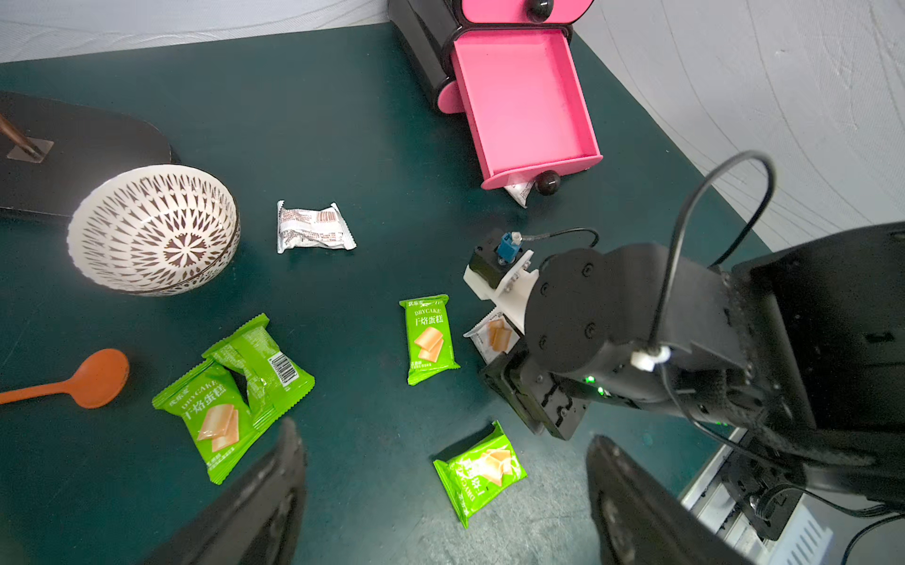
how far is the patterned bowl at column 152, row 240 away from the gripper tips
around 0.338 metres
